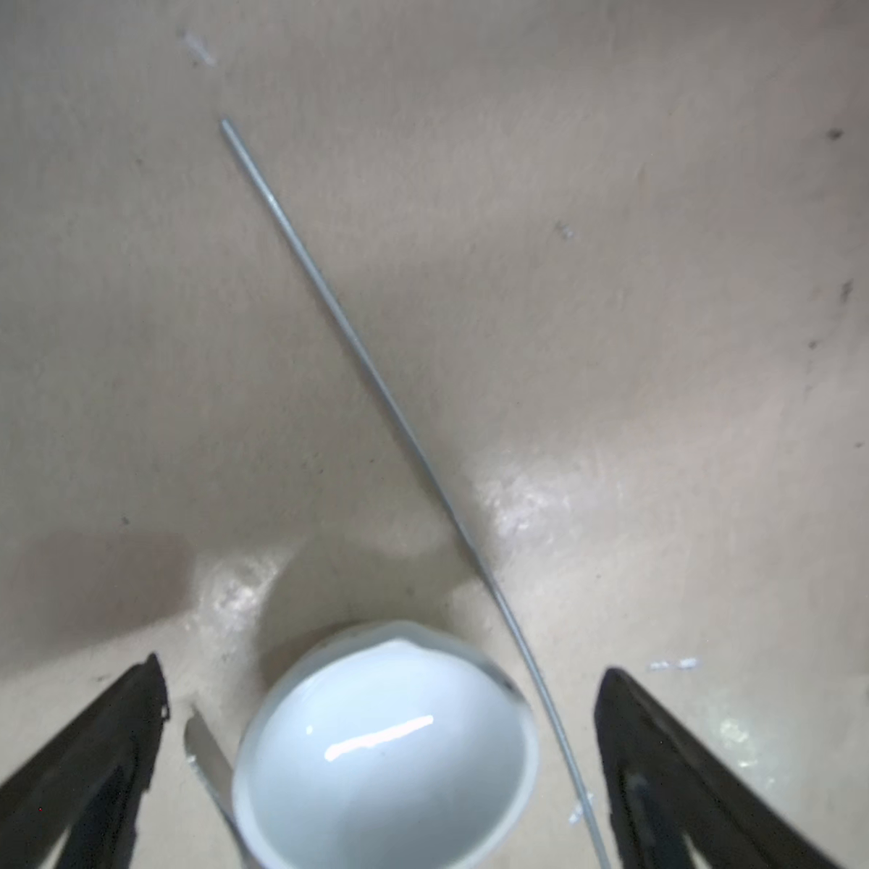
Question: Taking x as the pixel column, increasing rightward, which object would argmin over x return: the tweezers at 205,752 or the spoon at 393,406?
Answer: the tweezers

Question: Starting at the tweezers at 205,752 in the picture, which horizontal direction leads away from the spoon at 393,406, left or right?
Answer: left

